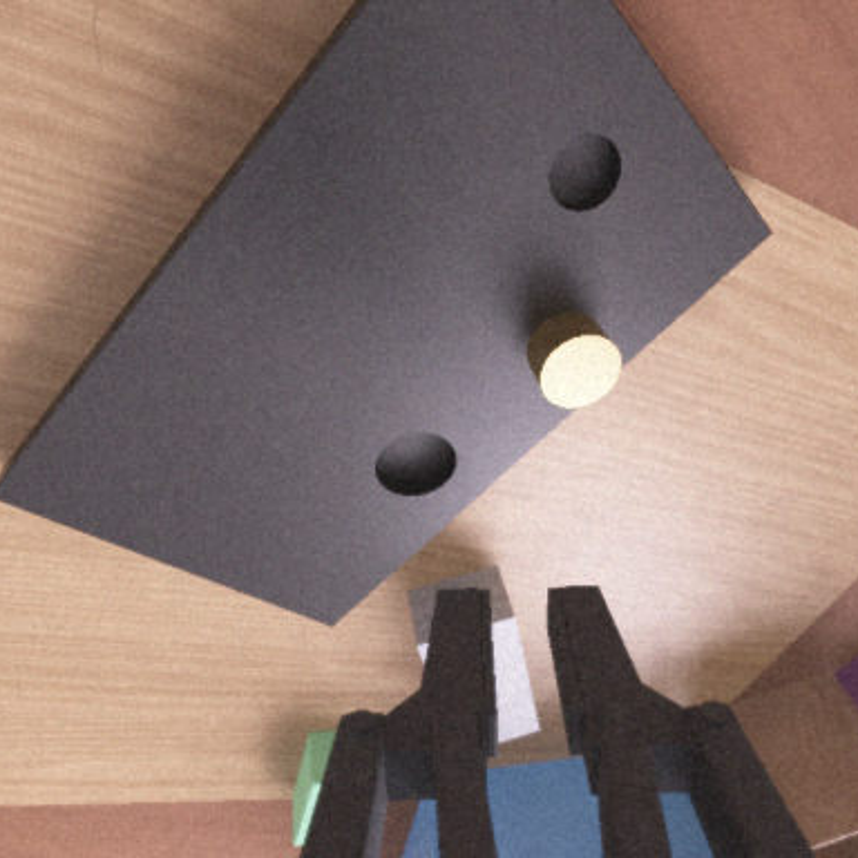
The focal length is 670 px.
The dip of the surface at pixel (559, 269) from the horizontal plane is 0 degrees.
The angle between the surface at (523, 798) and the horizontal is 90 degrees.
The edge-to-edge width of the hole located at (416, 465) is 2.4cm.
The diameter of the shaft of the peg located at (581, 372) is 2.1cm.
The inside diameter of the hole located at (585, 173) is 1.7cm.
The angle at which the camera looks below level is 52 degrees.
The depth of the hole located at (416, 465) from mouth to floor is 0.7cm.
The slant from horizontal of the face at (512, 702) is 0 degrees.
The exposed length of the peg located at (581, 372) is 1.3cm.
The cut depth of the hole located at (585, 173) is 0.6cm.
